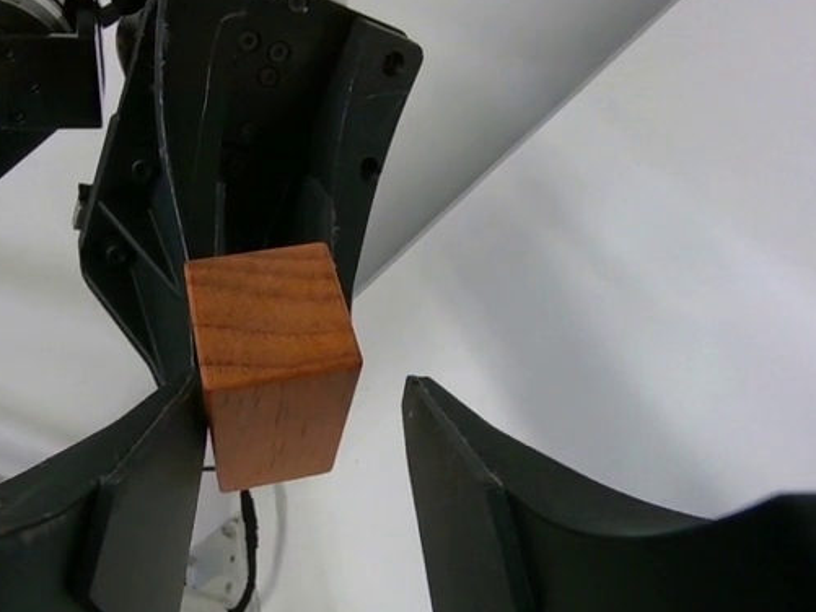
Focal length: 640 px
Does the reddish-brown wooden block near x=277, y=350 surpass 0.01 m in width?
Yes
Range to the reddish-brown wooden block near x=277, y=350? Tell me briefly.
The camera sees the reddish-brown wooden block near x=277, y=350 at a depth of 4.6 in.
